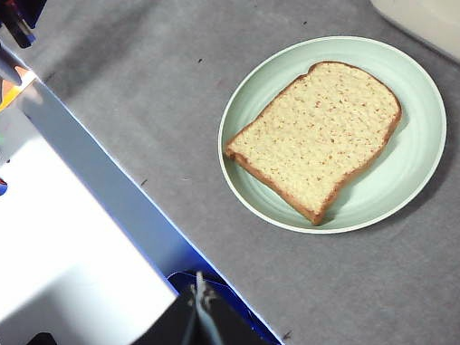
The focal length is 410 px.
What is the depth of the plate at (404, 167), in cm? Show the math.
Physical size ≈ 19.6 cm
Edge pixels: (219, 134), (445, 134)
Size in pixels = 445 - 219 = 226 px
Depth = focal length · physical size / size in pixels = 410 · 19.6 / 226 = 35.6 cm
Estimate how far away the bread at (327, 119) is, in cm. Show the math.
Physical size ≈ 14.2 cm
Edge pixels: (270, 187), (368, 73)
Size in pixels = √((368 - 270)² + (187 - 73)²) = 150 px
Depth = focal length · physical size / size in pixels = 410 · 14.2 / 150 = 38.8 cm
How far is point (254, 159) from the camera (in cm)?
38.9
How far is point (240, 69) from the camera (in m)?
0.453
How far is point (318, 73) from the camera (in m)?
0.406
